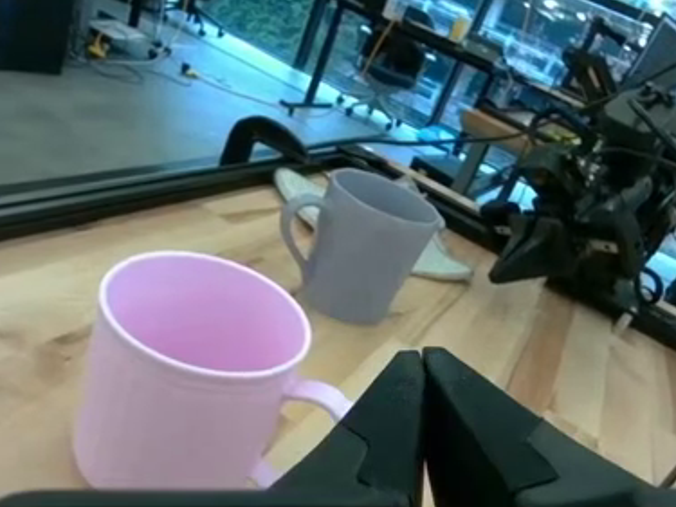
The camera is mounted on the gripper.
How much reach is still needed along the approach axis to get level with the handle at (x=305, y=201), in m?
0.32 m
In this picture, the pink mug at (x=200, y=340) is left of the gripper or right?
left
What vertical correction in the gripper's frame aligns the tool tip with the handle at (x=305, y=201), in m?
0.04 m down
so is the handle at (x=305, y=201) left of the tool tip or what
yes
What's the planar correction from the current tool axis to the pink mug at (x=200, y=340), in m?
0.09 m to the left, then 0.07 m down
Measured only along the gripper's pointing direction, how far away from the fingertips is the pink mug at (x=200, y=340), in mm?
154 mm
